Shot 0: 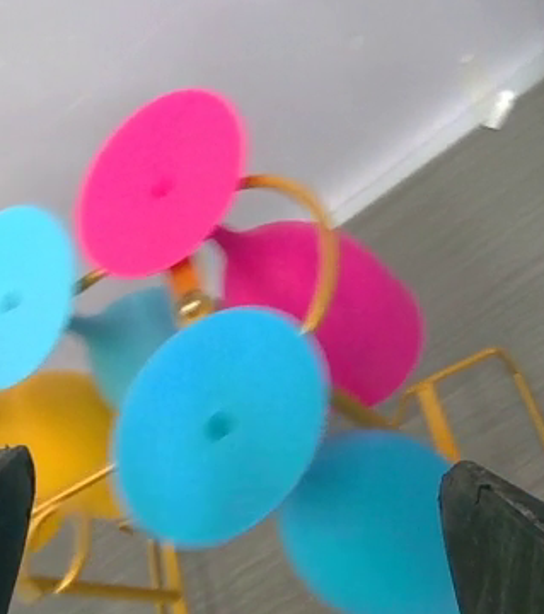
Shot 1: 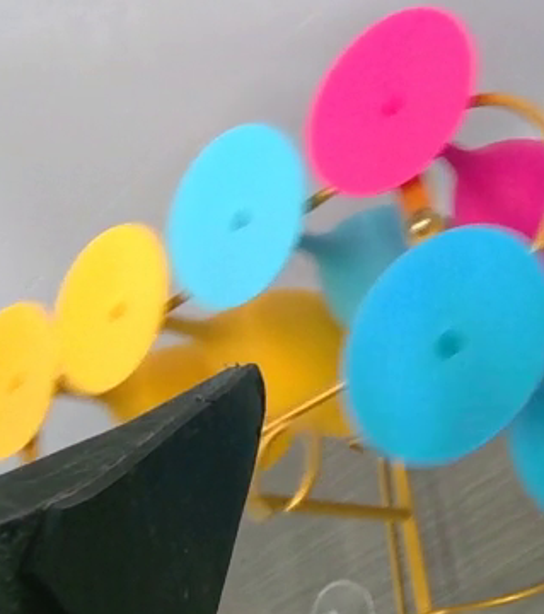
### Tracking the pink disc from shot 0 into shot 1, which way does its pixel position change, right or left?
right

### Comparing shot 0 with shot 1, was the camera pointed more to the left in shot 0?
no

